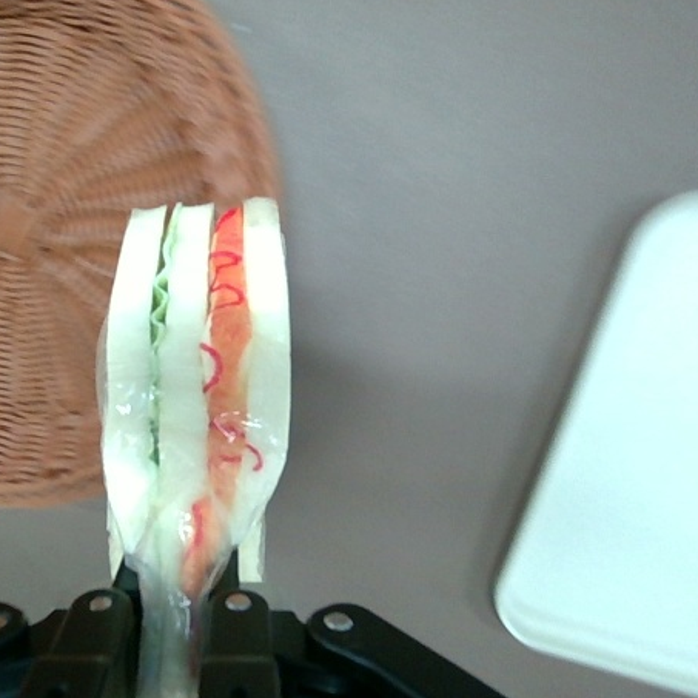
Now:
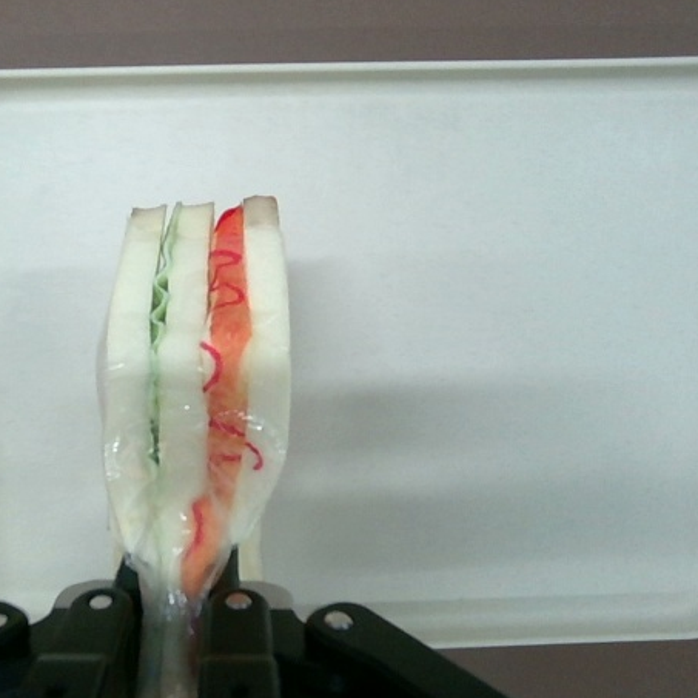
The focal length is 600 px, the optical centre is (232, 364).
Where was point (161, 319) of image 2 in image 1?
moved
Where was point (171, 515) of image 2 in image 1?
moved
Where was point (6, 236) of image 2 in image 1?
[651, 315]
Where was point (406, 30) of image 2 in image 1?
out of view
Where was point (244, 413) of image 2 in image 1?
moved
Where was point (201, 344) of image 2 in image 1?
moved
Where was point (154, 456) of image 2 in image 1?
moved
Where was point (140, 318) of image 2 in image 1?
moved
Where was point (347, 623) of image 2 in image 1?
on the gripper
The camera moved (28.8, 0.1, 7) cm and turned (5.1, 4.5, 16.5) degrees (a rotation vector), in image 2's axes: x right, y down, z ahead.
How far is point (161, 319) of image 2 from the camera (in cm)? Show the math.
Same point in image 1: it moved, so can't triangulate
Estimated depth ≈ 13.9 cm
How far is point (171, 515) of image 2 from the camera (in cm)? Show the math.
Same point in image 1: it moved, so can't triangulate
Estimated depth ≈ 12.9 cm
